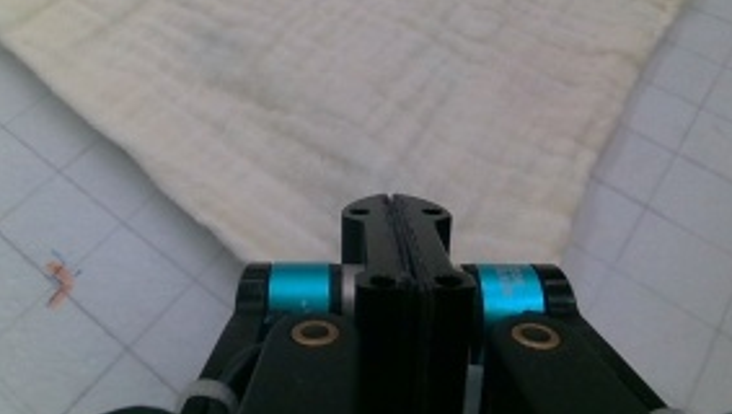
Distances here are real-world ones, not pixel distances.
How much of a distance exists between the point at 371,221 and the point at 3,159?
10.4 cm

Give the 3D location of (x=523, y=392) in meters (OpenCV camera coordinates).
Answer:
(0.017, 0.020, 0.062)

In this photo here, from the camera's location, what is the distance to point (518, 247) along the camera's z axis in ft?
0.435

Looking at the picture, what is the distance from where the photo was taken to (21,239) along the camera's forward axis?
0.126m

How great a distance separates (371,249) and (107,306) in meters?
0.067

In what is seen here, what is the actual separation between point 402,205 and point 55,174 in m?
0.091

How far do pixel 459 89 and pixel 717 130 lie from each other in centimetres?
7.0

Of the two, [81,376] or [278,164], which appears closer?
[81,376]

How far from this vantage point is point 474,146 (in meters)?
0.149

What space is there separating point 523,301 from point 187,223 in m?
0.082

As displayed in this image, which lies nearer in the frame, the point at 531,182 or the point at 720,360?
the point at 720,360

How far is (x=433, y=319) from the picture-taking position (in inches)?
2.98

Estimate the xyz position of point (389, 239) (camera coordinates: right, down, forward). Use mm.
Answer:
(4, 5, 90)

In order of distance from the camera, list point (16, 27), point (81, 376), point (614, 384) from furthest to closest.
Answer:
1. point (16, 27)
2. point (81, 376)
3. point (614, 384)

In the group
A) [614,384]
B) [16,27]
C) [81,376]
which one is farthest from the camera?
[16,27]

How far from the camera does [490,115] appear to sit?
6.13 inches

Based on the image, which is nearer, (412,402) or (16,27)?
(412,402)

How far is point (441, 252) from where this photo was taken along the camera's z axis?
8.6 cm

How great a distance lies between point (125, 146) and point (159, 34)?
44 millimetres

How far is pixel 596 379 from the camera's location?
0.063 metres

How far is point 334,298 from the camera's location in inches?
3.26

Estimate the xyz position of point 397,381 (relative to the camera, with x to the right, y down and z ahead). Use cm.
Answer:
(0.4, 2.4, 7.8)

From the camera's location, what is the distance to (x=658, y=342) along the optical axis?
12.1cm
